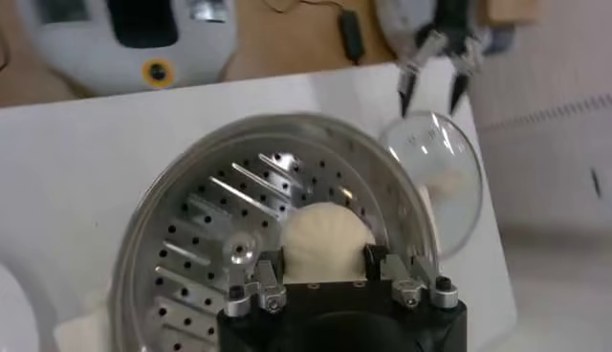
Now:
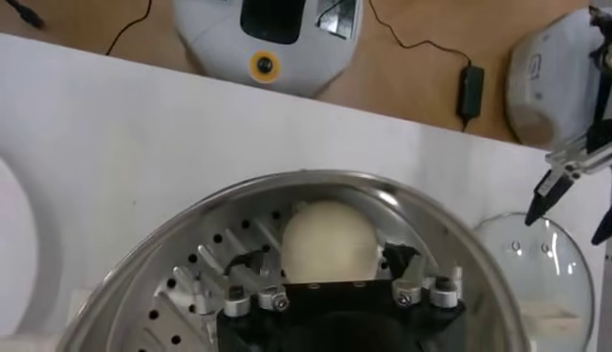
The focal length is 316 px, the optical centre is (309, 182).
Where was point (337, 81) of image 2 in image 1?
[232, 64]
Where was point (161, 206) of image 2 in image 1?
[121, 217]
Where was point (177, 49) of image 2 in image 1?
[59, 85]
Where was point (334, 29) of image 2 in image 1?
[209, 16]
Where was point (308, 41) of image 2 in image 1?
[190, 35]
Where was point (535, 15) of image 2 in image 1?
out of view
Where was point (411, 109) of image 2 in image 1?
[308, 67]
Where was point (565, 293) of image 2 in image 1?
[458, 161]
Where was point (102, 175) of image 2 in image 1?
[56, 211]
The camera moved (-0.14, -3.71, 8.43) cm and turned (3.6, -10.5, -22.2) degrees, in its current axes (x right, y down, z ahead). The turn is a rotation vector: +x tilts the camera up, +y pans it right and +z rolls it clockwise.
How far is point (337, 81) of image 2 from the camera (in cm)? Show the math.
In image 1: (232, 64)
Lens distortion: small
Without the rotation = (232, 64) rotated by (-3.6, 10.5, 22.2) degrees = (335, 79)
Parallax in x = 335 - 337 = -2 px, too small to triangulate
Depth by eye ≈ 119.7 cm
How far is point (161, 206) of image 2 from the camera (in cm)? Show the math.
In image 1: (121, 217)
Lens distortion: small
Without the rotation = (121, 217) rotated by (-3.6, 10.5, 22.2) degrees = (188, 176)
Parallax in y = 176 - 206 = -30 px
Pixels from centre = 176 - 182 = -6 px
Depth = (focal length · move down - pixels from centre · move ahead) / parallax = (316 · (-3.71) - (-6) · 8.43) / (-30) = (-1172.36 - (-50.58)) / (-30) = -1121.78 / (-30) = 37.4 cm
